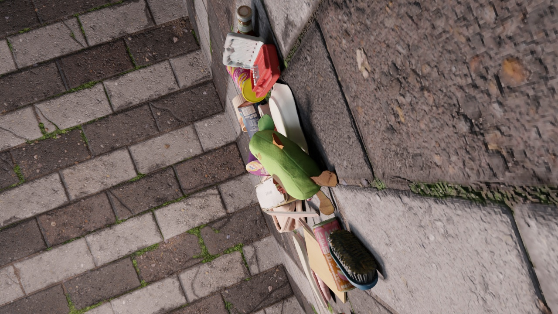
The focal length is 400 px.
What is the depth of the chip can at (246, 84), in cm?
112.1
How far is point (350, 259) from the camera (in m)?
0.717
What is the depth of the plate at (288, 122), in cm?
91.4
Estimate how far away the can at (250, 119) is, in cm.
119.9
